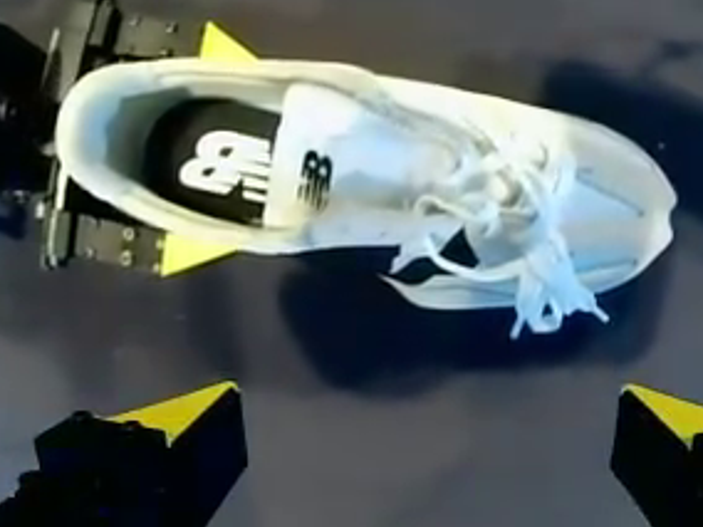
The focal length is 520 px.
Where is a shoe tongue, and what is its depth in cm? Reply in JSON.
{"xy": [342, 154], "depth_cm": 18.1}
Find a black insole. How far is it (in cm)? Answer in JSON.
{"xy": [206, 154], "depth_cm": 22.6}
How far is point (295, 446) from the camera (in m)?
0.276
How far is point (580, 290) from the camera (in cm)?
22.6
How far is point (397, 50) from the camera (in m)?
0.282
